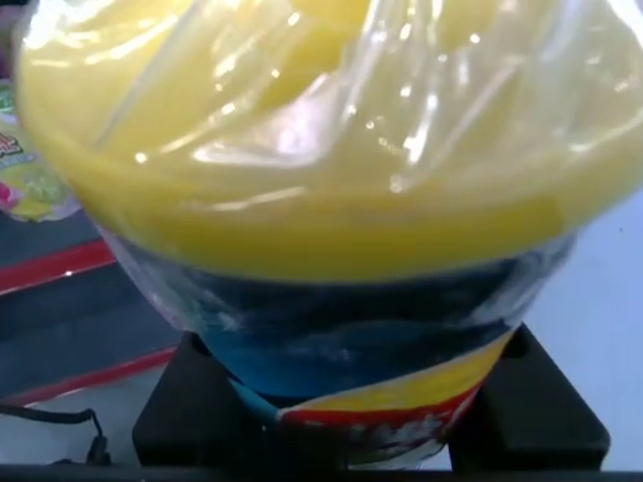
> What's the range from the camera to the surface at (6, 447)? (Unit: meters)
0.894 m
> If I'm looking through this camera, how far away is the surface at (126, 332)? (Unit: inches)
37.7 in
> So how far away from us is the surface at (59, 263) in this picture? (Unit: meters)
0.625 m
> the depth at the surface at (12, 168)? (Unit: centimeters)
55.3 cm
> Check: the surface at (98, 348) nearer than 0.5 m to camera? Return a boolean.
False
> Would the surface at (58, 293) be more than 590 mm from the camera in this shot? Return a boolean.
True
